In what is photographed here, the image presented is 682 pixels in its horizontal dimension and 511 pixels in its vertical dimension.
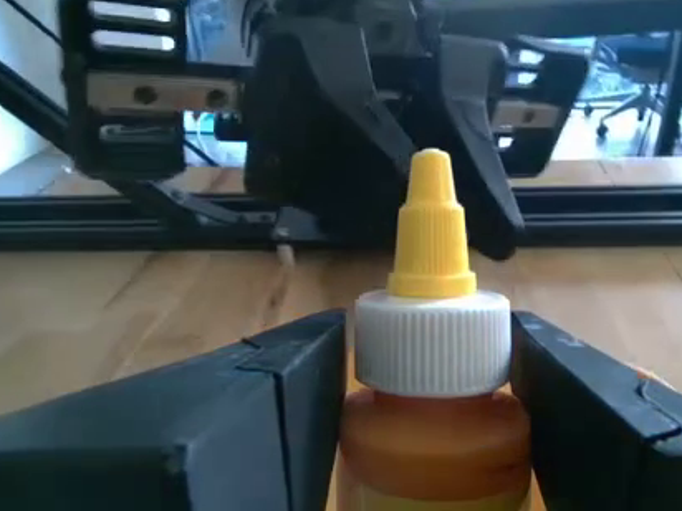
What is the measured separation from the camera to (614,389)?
0.069 m

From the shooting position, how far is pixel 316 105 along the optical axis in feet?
0.491

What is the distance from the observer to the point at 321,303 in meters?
0.381

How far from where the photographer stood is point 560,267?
15.39 inches

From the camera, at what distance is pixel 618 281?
0.368 metres

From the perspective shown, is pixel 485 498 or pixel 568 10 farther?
pixel 568 10

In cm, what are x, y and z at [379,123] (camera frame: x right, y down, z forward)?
(1.1, -3.6, 14.4)

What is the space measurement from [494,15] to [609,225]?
449mm

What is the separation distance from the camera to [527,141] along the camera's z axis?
0.723ft

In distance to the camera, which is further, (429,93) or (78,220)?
(78,220)

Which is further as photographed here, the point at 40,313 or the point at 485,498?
the point at 40,313

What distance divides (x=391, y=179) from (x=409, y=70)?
0.063 m

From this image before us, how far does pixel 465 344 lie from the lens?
0.280 feet

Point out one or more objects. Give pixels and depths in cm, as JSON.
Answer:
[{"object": "bottle", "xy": [431, 331], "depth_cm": 8.6}]

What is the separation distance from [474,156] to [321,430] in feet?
0.298

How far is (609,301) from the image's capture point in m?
0.349

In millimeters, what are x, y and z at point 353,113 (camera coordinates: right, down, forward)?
(4, -38, 144)

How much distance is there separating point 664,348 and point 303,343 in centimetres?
30.4
